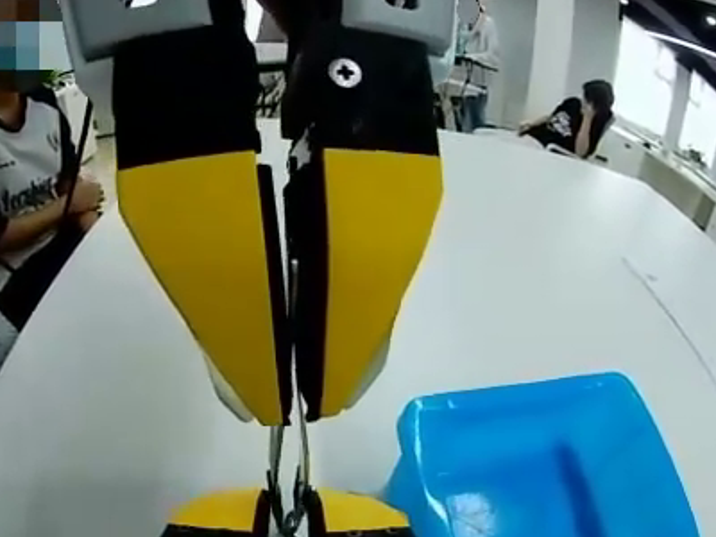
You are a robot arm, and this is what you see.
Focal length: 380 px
The photo places the point at [451, 511] at a depth of 0.13 m.
The photo places the point at [446, 496] at a depth of 0.14 m.
The photo places the point at [145, 480] at a depth of 0.13 m.
The photo places the point at [530, 161] at a depth of 0.64 m.
